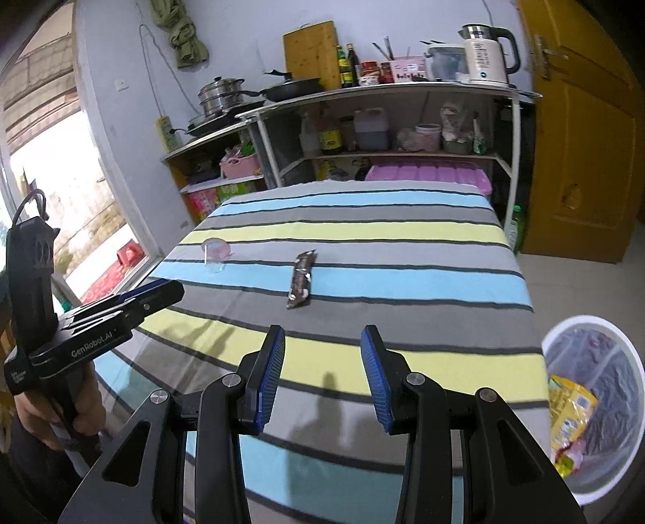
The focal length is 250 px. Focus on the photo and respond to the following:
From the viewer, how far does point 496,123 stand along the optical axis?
0.786 metres

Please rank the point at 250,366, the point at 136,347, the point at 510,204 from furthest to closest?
the point at 510,204 > the point at 136,347 > the point at 250,366

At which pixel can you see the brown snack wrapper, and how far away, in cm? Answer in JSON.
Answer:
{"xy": [302, 278], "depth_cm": 28.5}

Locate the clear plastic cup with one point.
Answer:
(215, 253)

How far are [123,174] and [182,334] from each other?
1.272 meters

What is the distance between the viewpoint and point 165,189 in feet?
3.959

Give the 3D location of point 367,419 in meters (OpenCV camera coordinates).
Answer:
(0.034, 0.108, 0.155)

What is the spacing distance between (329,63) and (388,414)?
1339 millimetres

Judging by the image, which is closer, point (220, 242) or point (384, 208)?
point (220, 242)

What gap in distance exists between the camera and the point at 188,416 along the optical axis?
63 mm

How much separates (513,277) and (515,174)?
731 millimetres

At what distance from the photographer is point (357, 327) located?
0.732 ft

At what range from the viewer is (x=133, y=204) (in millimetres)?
1059

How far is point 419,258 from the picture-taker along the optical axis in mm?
273

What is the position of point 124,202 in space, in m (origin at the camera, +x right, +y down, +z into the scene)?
(-1.114, -0.391, 1.041)

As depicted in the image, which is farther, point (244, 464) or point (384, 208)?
point (384, 208)

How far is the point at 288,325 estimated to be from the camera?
0.798 feet

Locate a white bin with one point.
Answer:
[596,342]

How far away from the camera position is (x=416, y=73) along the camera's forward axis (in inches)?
26.38

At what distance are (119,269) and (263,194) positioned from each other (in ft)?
6.541

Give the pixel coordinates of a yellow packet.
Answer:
[568, 411]
